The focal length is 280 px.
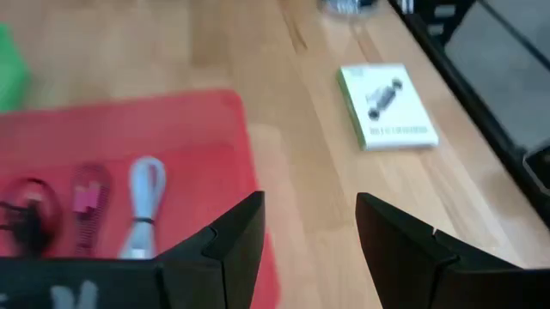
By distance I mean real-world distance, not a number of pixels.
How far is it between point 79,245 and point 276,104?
235 millimetres

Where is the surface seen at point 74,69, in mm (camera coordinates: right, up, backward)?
(-252, 110, -342)

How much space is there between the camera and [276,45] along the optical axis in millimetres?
388

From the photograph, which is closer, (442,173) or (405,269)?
(405,269)

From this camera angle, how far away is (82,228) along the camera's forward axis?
0.233 meters

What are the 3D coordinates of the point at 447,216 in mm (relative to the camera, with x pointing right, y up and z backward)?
(164, -58, -267)

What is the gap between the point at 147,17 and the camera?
406mm

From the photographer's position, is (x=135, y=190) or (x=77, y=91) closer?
(x=135, y=190)

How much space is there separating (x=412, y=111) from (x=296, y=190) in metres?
0.167

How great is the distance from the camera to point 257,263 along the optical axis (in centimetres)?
9.0

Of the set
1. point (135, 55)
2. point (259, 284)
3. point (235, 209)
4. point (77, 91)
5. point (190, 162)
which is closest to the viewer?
point (235, 209)

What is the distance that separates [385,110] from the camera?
12.36 inches

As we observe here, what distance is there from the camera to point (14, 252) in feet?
0.741

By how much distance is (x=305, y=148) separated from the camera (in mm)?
299

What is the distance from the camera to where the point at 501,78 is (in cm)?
158.4

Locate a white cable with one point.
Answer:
(144, 206)

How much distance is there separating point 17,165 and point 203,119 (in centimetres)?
17.9

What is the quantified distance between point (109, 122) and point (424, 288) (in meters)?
0.264
